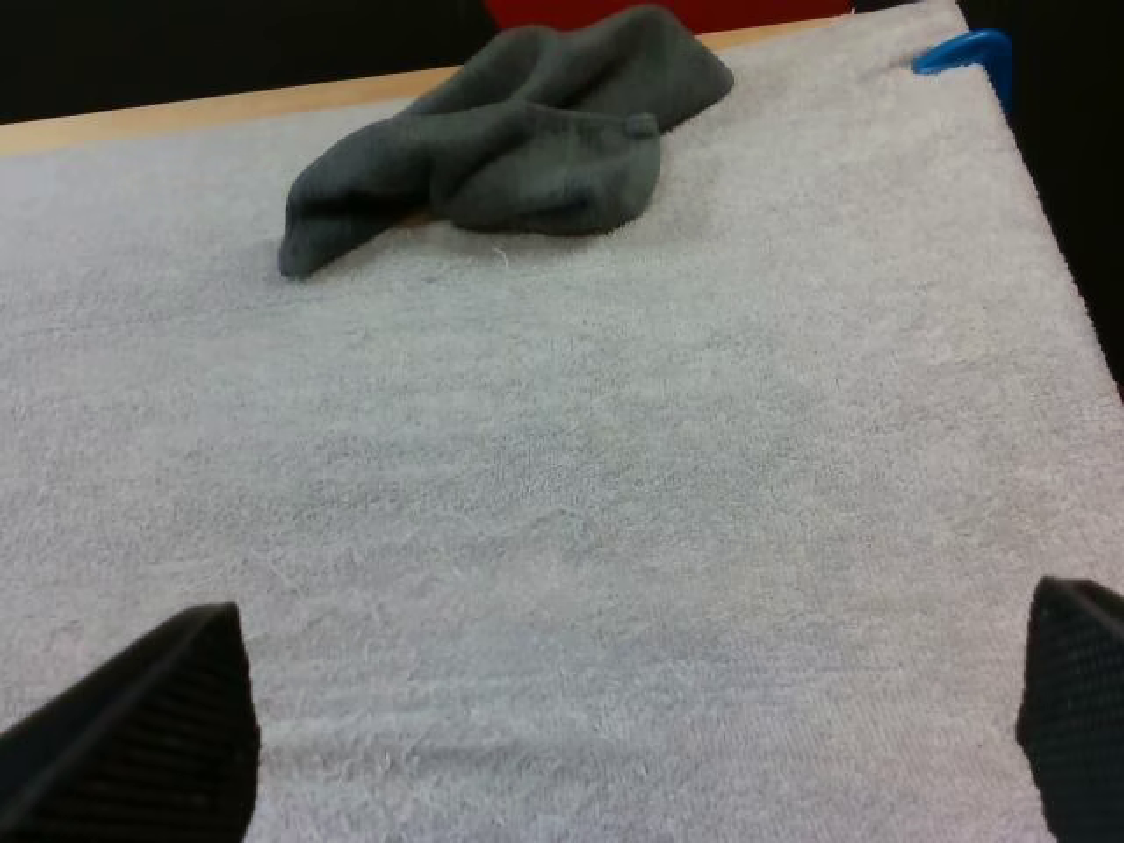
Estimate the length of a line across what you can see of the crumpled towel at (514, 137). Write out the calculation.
True size ≈ 23.4 cm
Opposite edges: (301, 174), (714, 104)
Apparent size = √((714 - 301)² + (174 - 104)²) = 419 px
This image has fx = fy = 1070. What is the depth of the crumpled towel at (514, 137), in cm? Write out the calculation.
Depth = focal length × true size / apparent size = 1070 × 23.4 / 419 = 59.8 cm
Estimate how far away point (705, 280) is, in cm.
50.3
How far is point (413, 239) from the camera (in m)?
0.565
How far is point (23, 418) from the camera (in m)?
0.515
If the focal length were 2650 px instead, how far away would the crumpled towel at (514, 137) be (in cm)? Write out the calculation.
Depth = focal length × true size / apparent size = 2650 × 23.4 / 419 = 148.0 cm
